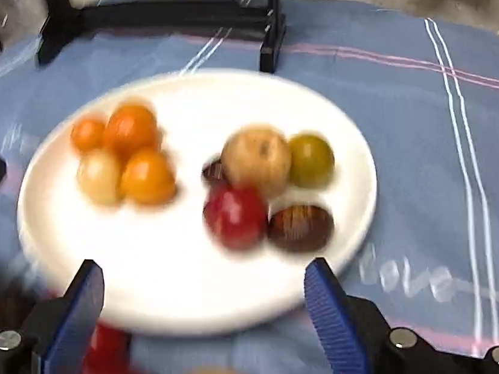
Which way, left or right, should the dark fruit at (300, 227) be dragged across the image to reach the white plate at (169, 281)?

left

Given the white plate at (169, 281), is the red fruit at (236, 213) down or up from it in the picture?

up

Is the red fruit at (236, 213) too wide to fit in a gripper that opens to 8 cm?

no

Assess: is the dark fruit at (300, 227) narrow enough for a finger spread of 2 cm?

no

